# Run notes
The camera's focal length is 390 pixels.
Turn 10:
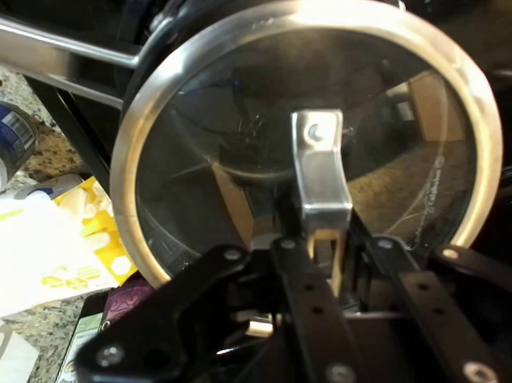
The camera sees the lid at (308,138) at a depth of 158 mm.
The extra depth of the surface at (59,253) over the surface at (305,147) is 236 mm.
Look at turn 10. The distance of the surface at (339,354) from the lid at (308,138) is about 99 mm.
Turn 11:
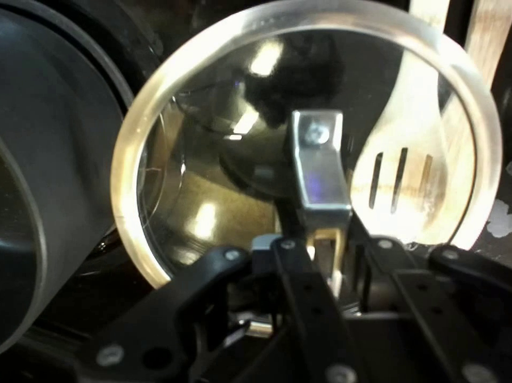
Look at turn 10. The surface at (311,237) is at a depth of 146 mm.
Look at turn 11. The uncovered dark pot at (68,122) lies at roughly 186 mm from the camera.
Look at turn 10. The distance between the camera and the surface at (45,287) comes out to 423 mm.
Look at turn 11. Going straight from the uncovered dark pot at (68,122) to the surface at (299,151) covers 113 mm.
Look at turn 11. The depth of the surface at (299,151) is 157 mm.
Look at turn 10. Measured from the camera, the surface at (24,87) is 357 mm away.
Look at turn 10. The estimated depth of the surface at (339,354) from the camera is 74 mm.
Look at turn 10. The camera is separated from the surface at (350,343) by 77 mm.
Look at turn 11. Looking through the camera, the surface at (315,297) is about 95 mm away.
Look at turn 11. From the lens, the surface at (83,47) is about 239 mm away.
